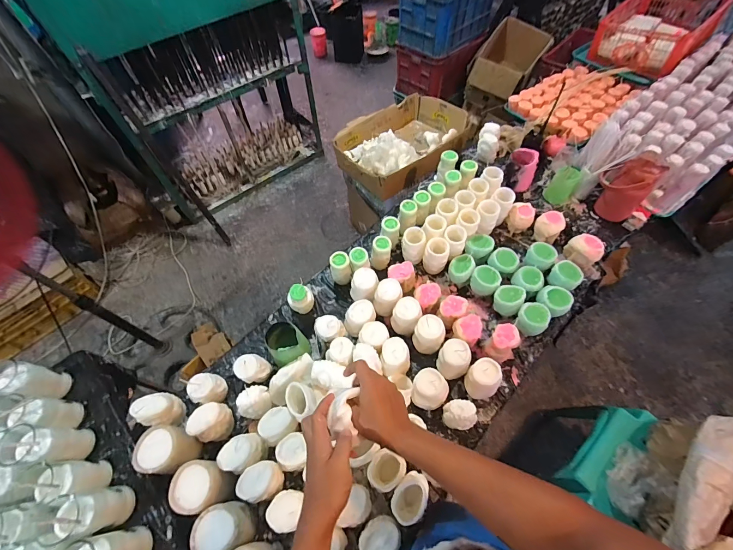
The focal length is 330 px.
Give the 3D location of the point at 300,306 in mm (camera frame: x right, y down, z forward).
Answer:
(-163, 79, 807)

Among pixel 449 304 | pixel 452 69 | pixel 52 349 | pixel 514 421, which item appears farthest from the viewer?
pixel 452 69

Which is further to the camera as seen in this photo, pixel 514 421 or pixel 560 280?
pixel 514 421

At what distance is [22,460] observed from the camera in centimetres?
56.7

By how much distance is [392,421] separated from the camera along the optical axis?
1.634 ft

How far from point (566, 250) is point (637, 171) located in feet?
0.833

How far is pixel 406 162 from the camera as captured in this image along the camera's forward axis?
1.201m

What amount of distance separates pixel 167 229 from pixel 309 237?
866 mm

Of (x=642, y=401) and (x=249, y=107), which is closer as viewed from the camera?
(x=642, y=401)

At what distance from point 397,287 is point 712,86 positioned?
3.901 ft

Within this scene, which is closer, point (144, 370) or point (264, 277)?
point (144, 370)

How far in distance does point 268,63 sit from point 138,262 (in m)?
1.233

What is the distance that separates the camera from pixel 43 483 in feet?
1.821

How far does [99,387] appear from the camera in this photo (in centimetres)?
74.7

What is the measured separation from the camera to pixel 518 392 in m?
1.371

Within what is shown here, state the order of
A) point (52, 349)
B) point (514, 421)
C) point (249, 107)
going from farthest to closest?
point (249, 107) → point (52, 349) → point (514, 421)

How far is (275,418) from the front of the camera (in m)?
0.655

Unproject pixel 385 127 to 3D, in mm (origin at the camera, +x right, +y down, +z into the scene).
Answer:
(79, -617, 1370)

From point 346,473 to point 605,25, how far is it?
1.678 meters

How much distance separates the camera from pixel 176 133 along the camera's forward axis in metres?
2.176

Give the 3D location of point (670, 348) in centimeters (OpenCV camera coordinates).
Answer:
(135.5, 32.7, 145.4)

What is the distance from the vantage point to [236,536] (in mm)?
561

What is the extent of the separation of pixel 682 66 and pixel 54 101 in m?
2.543
